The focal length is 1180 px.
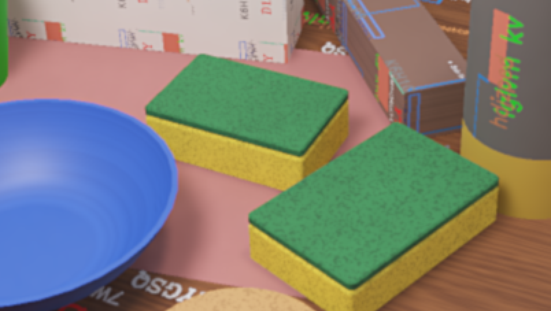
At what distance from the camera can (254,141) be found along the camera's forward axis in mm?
647

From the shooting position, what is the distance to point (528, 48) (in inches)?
22.55

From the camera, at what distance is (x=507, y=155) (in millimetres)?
615

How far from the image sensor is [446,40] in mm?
713

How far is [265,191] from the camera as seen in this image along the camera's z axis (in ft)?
2.171

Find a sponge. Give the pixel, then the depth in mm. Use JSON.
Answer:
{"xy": [372, 221], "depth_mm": 591}

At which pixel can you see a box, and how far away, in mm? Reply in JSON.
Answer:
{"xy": [389, 37], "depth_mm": 718}
